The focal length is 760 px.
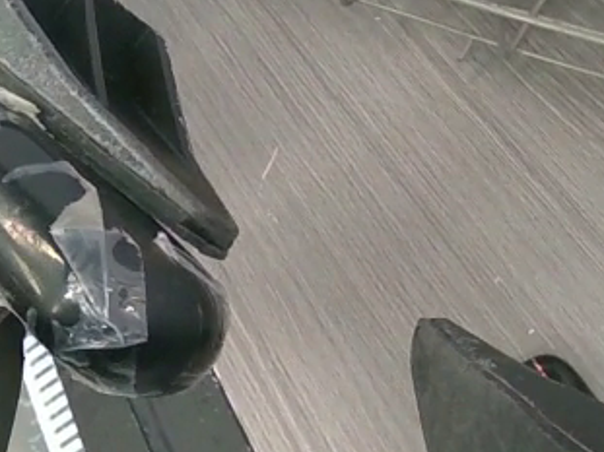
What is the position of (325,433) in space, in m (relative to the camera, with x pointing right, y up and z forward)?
(0.013, -0.120, 0.441)

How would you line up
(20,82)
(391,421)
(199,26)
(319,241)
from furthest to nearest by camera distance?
(199,26) > (319,241) > (391,421) > (20,82)

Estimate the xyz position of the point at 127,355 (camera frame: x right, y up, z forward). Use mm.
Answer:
(-28, -21, 121)

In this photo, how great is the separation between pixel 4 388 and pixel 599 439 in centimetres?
9.9

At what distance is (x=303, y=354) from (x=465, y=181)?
14.2 cm

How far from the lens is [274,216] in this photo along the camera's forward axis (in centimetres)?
50.2

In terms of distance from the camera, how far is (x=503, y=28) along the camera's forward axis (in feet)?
1.616

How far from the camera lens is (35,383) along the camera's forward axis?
0.515m

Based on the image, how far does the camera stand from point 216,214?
0.146 meters

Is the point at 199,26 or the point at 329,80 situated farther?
the point at 199,26

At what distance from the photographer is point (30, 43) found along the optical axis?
0.142 meters

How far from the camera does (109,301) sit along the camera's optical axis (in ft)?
0.388

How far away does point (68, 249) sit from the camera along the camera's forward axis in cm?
12.0

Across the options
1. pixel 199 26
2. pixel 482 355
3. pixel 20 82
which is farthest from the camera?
pixel 199 26

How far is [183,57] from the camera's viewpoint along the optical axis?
0.575 metres

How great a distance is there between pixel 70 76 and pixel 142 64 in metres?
0.049

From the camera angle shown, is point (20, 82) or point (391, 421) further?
point (391, 421)

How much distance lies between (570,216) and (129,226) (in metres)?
0.360

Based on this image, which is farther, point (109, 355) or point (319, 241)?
point (319, 241)

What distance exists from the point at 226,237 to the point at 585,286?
0.327 meters

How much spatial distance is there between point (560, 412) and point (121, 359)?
0.216 feet

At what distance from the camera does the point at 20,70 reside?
14.2 centimetres

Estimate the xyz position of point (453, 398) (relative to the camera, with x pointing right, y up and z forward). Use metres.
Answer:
(0.024, -0.028, 0.124)
